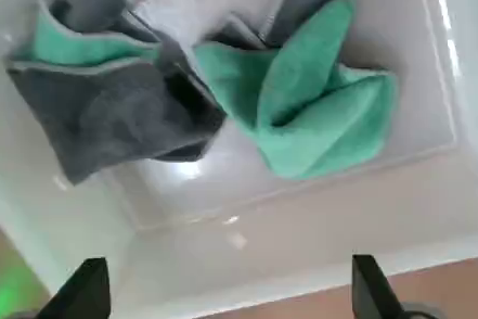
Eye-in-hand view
What left/right and up/down correction puts the green cloth at [315, 115] dead ahead of the jaws in metres? Use a full sentence. The gripper is lined up with the green cloth at [315, 115] once it moves 0.044 meters to the right and 0.040 meters up.
In the approach direction, what's the distance between the fingertips and the green cloth at [315, 115] in metres? Use a full sentence. The approach-axis offset between the TCP and the green cloth at [315, 115] is 0.110 meters.
